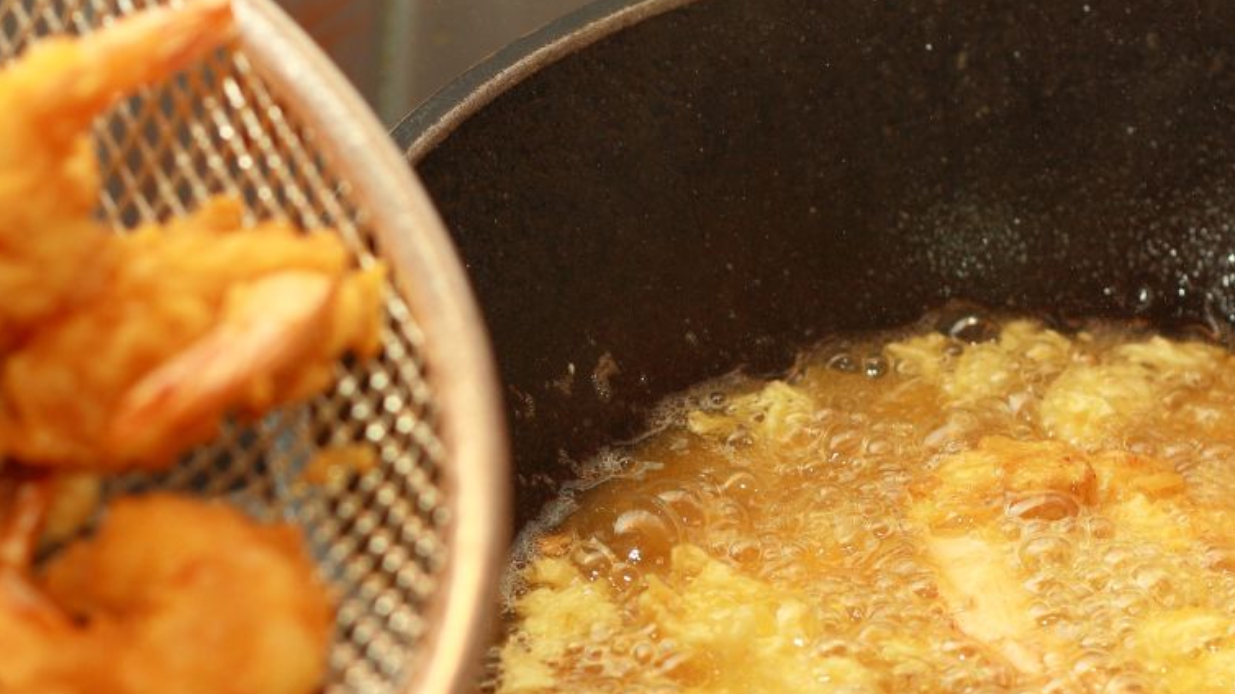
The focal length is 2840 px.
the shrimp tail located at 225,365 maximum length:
47 mm.
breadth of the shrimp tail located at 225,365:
16 mm.
